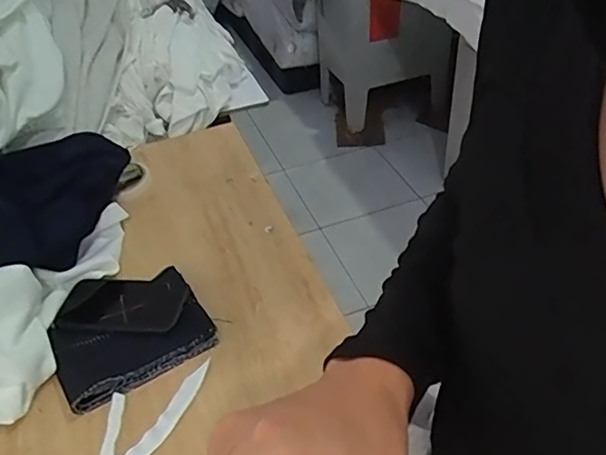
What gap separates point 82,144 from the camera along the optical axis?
0.817 meters

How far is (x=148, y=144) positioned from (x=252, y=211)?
265 millimetres

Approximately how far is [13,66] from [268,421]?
76.2 centimetres

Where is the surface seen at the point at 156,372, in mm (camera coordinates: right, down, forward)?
(-161, 160, 624)

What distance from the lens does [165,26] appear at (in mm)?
1041

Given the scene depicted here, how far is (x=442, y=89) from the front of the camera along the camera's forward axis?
8.222 ft

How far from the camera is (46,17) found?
2.975 ft

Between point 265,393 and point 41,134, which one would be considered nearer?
point 265,393

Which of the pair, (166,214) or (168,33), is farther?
(168,33)

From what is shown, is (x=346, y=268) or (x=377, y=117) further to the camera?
(x=377, y=117)

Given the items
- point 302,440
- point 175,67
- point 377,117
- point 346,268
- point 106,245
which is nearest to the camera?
point 302,440

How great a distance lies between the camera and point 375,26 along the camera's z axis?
2.145 m

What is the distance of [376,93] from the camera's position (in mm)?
2394

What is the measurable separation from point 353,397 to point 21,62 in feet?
2.539

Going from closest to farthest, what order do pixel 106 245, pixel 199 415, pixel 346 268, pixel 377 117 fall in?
pixel 199 415, pixel 106 245, pixel 346 268, pixel 377 117

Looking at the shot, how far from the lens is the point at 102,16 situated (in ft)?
3.318

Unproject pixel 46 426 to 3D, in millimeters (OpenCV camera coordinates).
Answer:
(-267, 207, 593)

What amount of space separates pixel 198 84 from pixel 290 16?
158.2cm

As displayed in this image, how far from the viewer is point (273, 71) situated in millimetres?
2819

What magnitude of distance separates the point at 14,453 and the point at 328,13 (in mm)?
2076

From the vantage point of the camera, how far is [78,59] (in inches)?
35.46

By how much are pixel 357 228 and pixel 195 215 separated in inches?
49.24

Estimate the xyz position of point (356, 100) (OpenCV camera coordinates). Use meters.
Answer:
(0.227, -0.536, 2.363)
